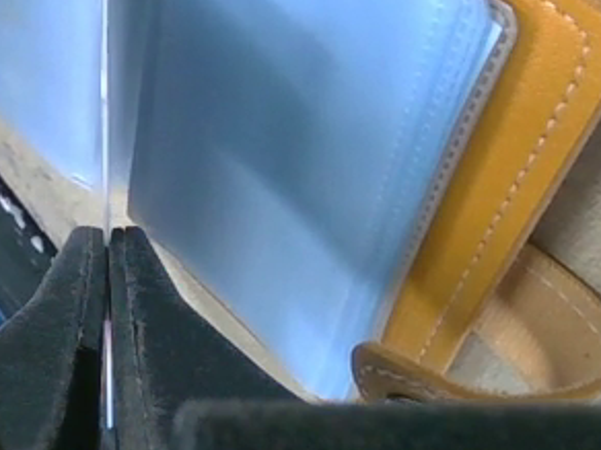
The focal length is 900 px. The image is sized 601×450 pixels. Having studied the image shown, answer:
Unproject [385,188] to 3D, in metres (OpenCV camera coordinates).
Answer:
(0.012, -0.006, 0.134)

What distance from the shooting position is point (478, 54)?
0.115m

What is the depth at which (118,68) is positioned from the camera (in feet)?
0.557

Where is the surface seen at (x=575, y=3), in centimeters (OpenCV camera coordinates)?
(3.0, -2.5, 10.7)

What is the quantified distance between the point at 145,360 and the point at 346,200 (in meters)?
0.060

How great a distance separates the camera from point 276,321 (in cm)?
16.7

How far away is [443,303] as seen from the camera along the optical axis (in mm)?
142

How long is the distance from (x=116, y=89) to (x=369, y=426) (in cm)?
14.7

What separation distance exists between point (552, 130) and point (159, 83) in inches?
2.97

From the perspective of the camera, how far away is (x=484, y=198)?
12.8 cm

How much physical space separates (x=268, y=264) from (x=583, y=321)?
5.3 cm

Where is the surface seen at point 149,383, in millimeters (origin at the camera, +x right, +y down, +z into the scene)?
(-14, 15, 83)

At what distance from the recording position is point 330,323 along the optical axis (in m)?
0.156

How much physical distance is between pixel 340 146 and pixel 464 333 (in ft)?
0.110

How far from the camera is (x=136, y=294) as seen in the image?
108mm

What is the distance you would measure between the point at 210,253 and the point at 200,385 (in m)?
0.093

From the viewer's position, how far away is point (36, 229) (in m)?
0.262

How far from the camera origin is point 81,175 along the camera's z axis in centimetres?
19.8
